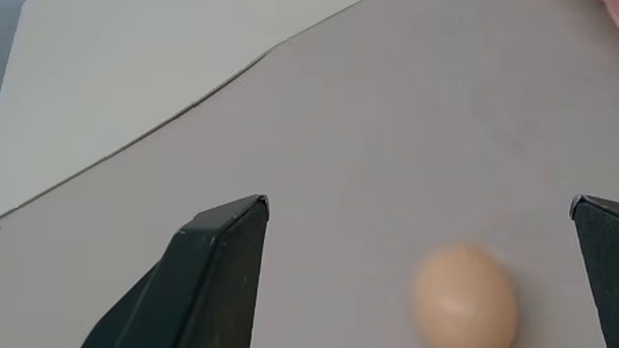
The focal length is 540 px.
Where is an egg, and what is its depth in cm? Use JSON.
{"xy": [467, 306], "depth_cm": 18.6}
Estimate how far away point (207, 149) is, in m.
0.34
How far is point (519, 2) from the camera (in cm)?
31.9
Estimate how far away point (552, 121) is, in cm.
25.9
